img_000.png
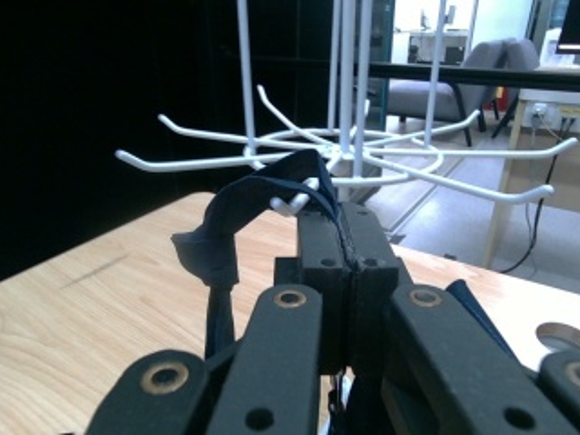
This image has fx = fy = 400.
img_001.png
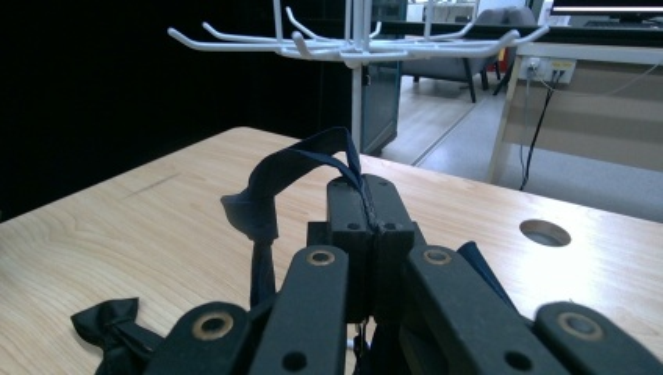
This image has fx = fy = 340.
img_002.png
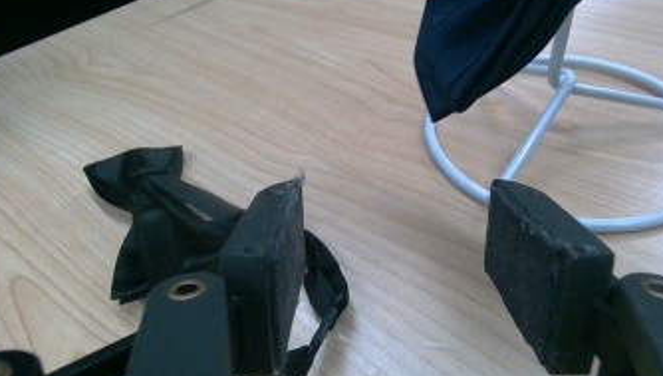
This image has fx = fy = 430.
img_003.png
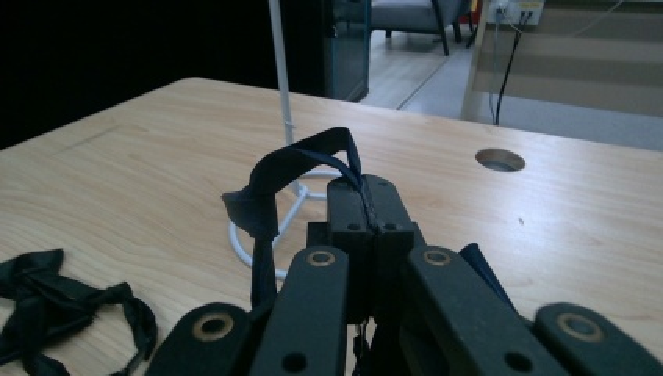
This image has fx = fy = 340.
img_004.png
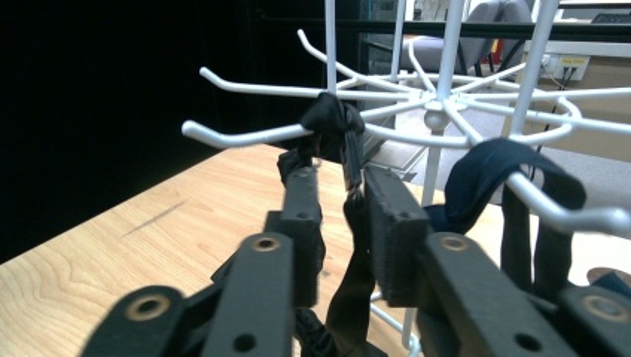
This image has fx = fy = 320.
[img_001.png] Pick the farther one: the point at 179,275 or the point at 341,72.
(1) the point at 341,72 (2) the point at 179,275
1

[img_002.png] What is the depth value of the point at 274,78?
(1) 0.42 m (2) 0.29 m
2

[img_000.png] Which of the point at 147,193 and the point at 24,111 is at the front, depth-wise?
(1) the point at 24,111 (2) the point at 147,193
1

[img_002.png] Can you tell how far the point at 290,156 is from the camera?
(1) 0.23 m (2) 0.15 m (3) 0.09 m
1

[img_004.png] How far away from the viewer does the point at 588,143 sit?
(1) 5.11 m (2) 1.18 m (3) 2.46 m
2

